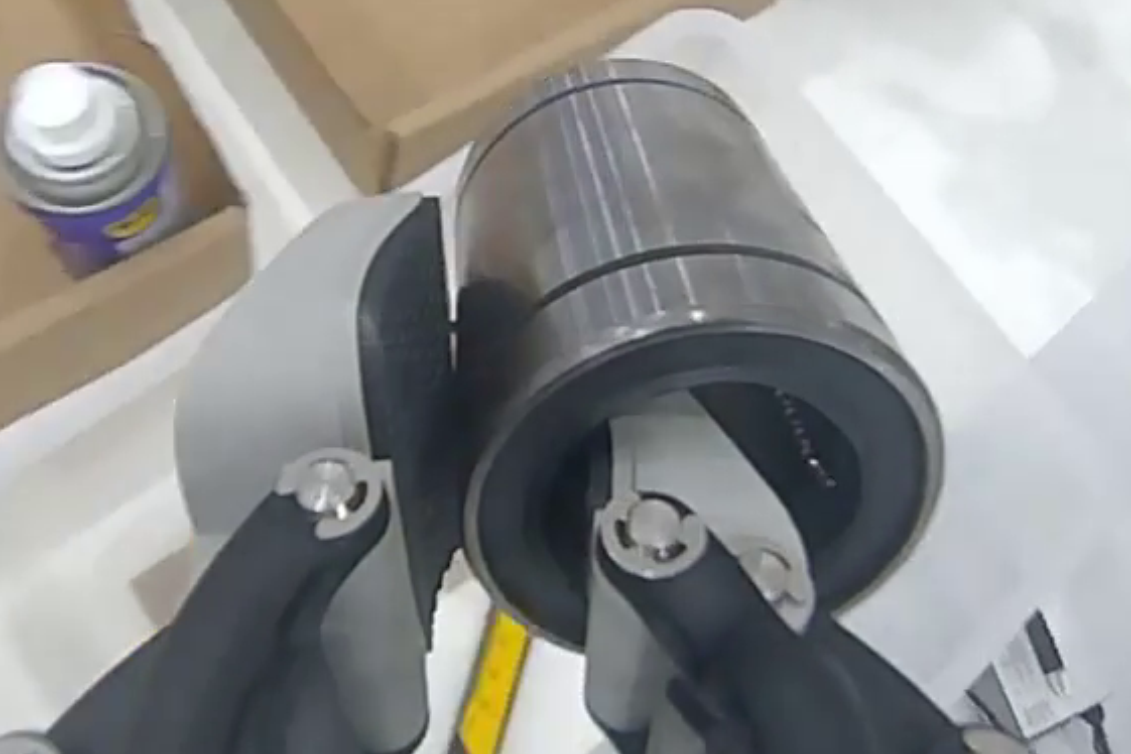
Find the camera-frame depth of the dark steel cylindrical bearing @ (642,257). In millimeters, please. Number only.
112
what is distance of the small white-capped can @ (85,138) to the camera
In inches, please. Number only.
9.3
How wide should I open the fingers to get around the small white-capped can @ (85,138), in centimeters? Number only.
4.1
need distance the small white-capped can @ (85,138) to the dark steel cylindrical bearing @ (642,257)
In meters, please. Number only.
0.175
